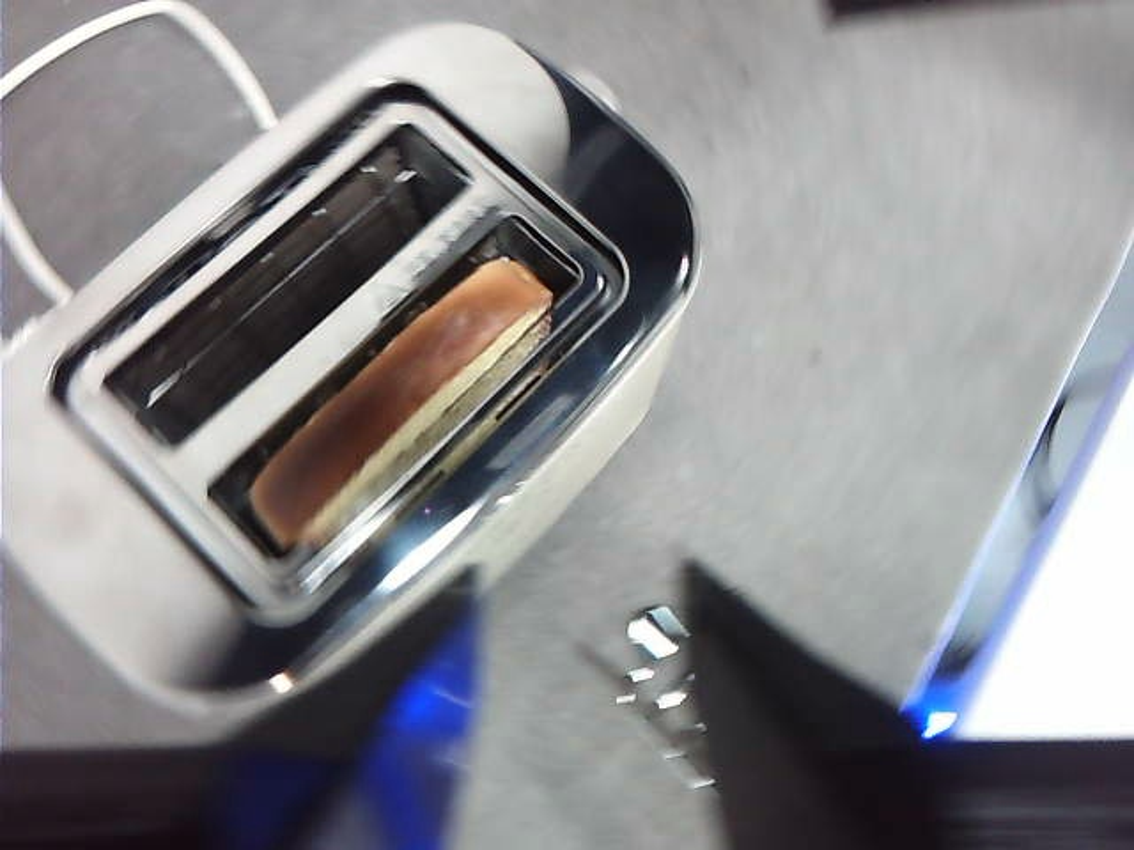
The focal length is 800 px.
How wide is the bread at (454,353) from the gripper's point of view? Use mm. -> 33 mm or so.
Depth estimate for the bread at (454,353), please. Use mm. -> Maybe 264 mm.
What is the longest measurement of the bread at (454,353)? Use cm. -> I make the bread at (454,353) about 11.9 cm.
